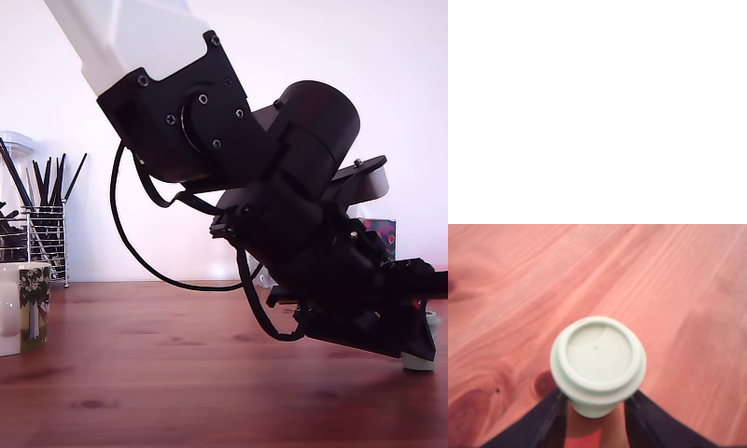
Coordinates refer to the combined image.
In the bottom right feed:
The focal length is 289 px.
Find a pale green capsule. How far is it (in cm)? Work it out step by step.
Pixel: (598, 362)
Edge pixels: (569, 325), (625, 399)
Apparent size = sqrt((625 - 569)**2 + (399 - 325)**2) = 93 px
True size ~ 3.5 cm
Distance from the camera = focal length * true size / apparent size = 289 * 3.5 / 93 = 10.9 cm
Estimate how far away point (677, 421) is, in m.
0.090
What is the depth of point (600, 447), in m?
0.131
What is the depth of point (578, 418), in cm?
13.7
